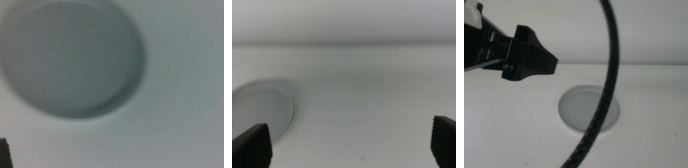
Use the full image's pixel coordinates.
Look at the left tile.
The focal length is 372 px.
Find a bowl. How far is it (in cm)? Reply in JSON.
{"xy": [70, 53], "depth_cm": 48.5}
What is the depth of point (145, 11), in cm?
55.0
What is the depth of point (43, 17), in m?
0.500
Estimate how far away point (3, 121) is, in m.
0.429
